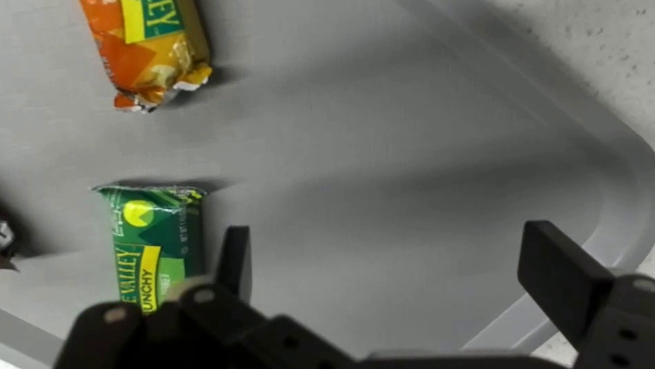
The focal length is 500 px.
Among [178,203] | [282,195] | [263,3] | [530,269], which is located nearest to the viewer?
[530,269]

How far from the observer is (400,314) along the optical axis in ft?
0.963

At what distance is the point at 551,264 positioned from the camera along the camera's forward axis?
0.472 feet

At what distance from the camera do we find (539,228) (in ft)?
0.499

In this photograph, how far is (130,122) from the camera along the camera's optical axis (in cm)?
23.6

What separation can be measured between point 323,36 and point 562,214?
15.4 cm

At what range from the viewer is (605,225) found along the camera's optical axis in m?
0.269

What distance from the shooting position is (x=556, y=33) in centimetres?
22.9

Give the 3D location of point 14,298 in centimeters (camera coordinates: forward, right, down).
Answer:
(28.0, -18.3, 6.6)

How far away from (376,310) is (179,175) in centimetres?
13.5

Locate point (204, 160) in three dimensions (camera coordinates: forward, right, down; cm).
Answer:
(24.6, -6.1, -1.2)

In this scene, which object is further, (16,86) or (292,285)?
(292,285)

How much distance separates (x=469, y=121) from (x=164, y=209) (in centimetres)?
15.1

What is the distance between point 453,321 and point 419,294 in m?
0.029

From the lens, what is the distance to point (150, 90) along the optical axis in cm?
21.1

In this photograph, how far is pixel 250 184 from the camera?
0.831ft

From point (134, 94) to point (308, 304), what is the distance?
0.496 ft

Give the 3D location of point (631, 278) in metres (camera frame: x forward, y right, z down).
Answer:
(0.121, 0.070, 0.022)

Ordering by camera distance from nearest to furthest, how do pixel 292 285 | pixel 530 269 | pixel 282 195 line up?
pixel 530 269, pixel 282 195, pixel 292 285

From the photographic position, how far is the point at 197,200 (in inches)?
9.54

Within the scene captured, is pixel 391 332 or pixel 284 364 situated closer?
pixel 284 364

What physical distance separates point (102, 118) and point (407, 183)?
15.3 cm
